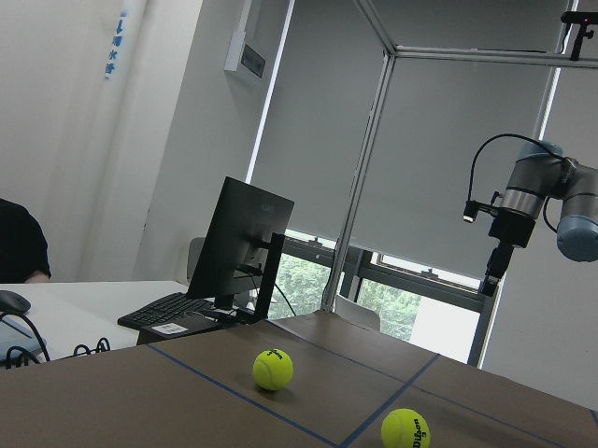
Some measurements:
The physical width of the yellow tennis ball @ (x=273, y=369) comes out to 65 mm.
